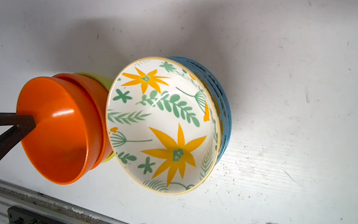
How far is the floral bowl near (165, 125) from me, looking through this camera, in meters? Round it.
0.26 m.
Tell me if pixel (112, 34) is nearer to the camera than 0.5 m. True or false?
True.
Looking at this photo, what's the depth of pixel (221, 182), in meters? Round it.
0.29 m.
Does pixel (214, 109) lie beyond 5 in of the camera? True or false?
True.
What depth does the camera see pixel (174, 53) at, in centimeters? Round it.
28 cm.
